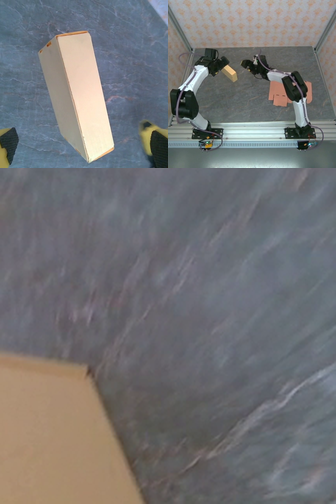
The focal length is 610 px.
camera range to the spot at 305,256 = 20.3 cm.
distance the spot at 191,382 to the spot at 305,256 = 6.3 cm.
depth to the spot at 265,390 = 20.6 cm.
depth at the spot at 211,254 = 23.8 cm.
